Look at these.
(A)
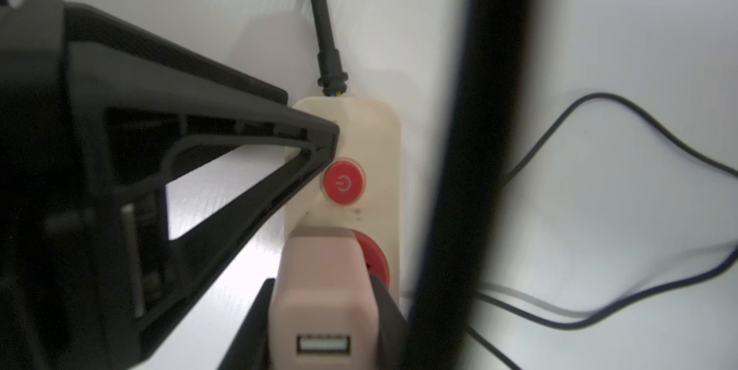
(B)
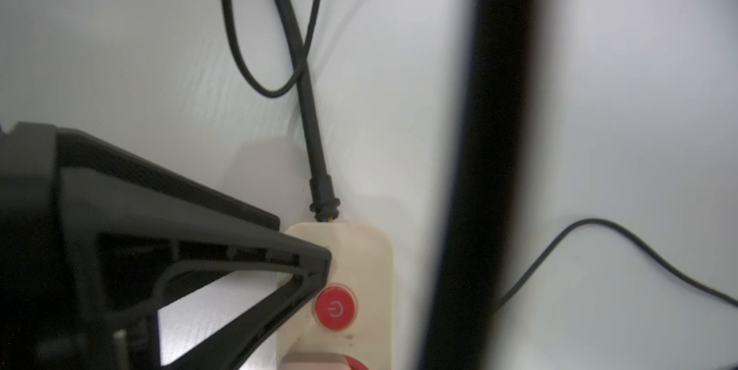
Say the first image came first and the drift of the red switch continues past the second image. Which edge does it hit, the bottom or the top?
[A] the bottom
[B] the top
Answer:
[A] the bottom
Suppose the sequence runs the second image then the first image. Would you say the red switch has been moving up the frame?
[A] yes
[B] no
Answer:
[A] yes
